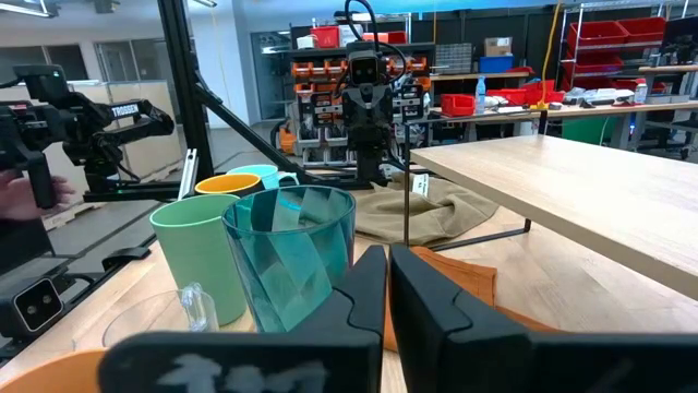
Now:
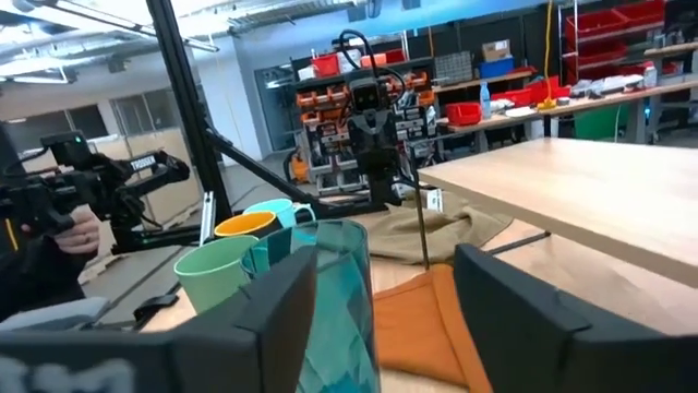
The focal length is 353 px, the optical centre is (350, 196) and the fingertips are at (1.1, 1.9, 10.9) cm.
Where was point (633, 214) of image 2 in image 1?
[616, 212]
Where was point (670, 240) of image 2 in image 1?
[645, 237]
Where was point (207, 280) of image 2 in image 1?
[184, 233]
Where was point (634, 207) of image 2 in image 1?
[617, 206]
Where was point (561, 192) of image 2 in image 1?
[548, 185]
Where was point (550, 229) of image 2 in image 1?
[532, 220]
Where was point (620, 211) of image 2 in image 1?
[603, 208]
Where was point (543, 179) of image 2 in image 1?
[531, 172]
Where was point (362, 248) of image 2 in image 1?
[349, 217]
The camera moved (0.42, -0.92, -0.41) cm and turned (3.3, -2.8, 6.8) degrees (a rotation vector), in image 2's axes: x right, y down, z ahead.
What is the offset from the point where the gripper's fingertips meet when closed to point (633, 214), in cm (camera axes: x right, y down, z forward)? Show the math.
Same point in image 1: (616, 212)
Lens distortion: small
With the camera's turn undone = (616, 212) rotated by (-3.3, 2.8, -6.8) degrees = (646, 199)
Shift in y = 199 - 214 = -15 px
Pixels from centre = 199 - 196 = 3 px
Depth = (focal length · move down - pixels from centre · move ahead) / shift = (353 · (-0.92) - 3 · (-0.41)) / (-15) = (-324.76 - (-1.23)) / (-15) = -323.53 / (-15) = 21.6 cm
Right of the camera ≈ 17.5 cm
Down from the camera ≈ 1.1 cm
From the fingertips = (right, down, depth) - fingertips = (17.5, 1.1, 21.6) - (1.1, 1.9, 10.9) = (16.4, -0.8, 10.7) cm
Between the fingers? no
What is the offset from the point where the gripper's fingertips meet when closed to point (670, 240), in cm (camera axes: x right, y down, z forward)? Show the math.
Same point in image 1: (645, 237)
Lens distortion: small
With the camera's turn undone = (645, 237) rotated by (-3.3, 2.8, -6.8) degrees = (682, 222)
Shift in y = 222 - 240 = -18 px
Pixels from centre = 222 - 196 = 26 px
Depth = (focal length · move down - pixels from centre · move ahead) / shift = (353 · (-0.92) - 26 · (-0.41)) / (-18) = (-324.76 - (-10.66)) / (-18) = -314.1 / (-18) = 17.5 cm
Right of the camera ≈ 16.1 cm
Down from the camera ≈ 2.2 cm
From the fingertips = (right, down, depth) - fingertips = (16.1, 2.2, 17.5) - (1.1, 1.9, 10.9) = (15.0, 0.3, 6.6) cm
Between the fingers? no
